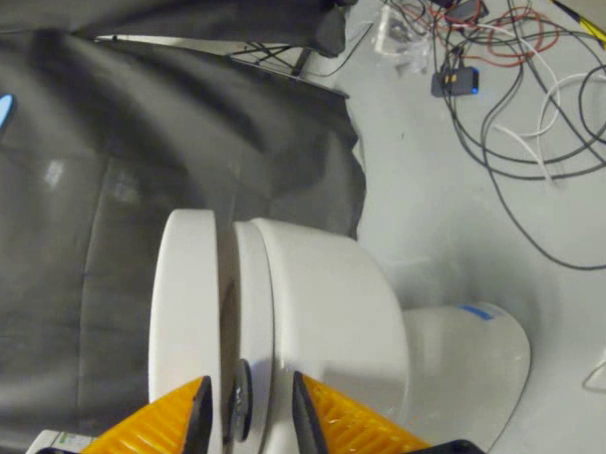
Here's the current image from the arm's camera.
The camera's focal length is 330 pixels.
Ranking the point at (447,144) and the black cloth wall at (87,209) by distance from the camera, which comes out farther?
(1) the black cloth wall at (87,209)
(2) the point at (447,144)
Answer: (1) the black cloth wall at (87,209)
Length of the straight line joining the pale glossy floor at (438,209) and the black cloth wall at (87,209)?
(1) 1438 mm
(2) 766 mm
Answer: (2) 766 mm
is the point at (188,56) further away than 1800 mm from cam
(1) No
(2) Yes
Answer: (1) No
Answer this for the image: the pale glossy floor at (438,209) closer to the camera than the point at (101,146)?
(1) No
(2) Yes
Answer: (2) Yes
What depth would a depth sensor at the camera report for the point at (321,20)?
(1) 946 mm
(2) 486 mm
Answer: (1) 946 mm
Depth to the point at (39,143), please.
(1) 318 mm
(2) 625 mm
Answer: (2) 625 mm
